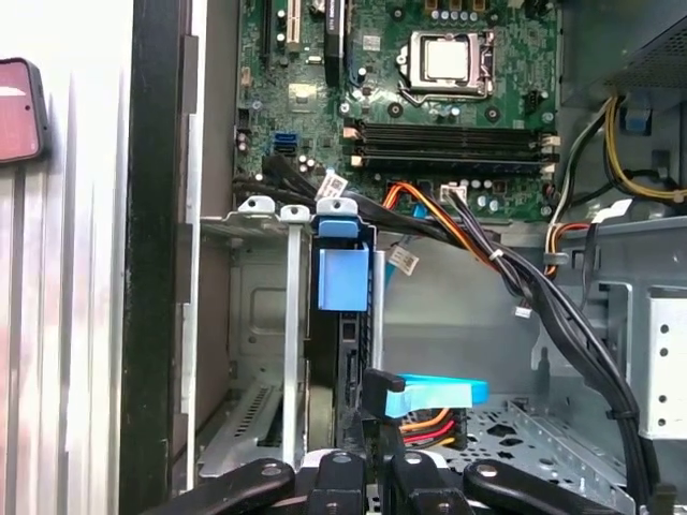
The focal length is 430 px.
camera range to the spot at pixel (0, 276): 0.331 m
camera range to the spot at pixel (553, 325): 0.227 m
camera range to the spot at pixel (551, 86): 0.326 m
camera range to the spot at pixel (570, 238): 0.292 m
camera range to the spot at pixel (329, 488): 0.096 m
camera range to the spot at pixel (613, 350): 0.320 m
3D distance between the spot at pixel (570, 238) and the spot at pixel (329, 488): 0.263 m
